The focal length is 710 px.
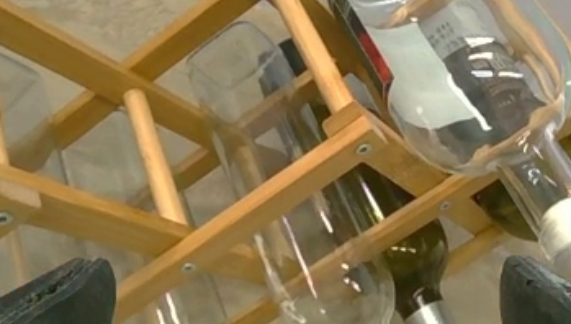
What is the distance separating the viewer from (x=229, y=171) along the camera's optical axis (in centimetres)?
41.5

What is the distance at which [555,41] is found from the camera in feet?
1.104

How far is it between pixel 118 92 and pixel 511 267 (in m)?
0.299

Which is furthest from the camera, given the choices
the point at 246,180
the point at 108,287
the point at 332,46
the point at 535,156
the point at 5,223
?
the point at 246,180

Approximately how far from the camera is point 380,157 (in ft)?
1.124

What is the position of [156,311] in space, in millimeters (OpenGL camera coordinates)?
(-73, -85, -407)

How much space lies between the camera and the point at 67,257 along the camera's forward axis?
0.347 metres

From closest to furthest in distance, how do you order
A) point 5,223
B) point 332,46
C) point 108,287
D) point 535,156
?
point 108,287
point 5,223
point 535,156
point 332,46

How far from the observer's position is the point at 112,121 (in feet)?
1.437

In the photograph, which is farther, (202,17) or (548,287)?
(202,17)

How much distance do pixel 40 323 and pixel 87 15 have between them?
1.943 ft

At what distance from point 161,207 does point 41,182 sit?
8.7 centimetres

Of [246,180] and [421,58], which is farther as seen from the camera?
[246,180]

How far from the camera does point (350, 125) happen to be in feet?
1.024

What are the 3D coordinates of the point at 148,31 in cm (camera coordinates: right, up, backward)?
(-12.7, 12.2, -66.8)

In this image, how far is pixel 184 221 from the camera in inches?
13.95

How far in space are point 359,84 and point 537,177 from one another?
0.102 metres

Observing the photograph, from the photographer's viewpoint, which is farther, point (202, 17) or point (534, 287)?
point (202, 17)

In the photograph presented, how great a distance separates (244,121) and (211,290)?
0.102 metres

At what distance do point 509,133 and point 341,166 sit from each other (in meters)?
0.081

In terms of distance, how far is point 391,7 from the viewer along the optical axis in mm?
353

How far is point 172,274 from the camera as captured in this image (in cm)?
34.5

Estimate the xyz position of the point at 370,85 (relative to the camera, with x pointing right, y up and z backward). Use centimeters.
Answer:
(4.4, 3.9, -35.9)
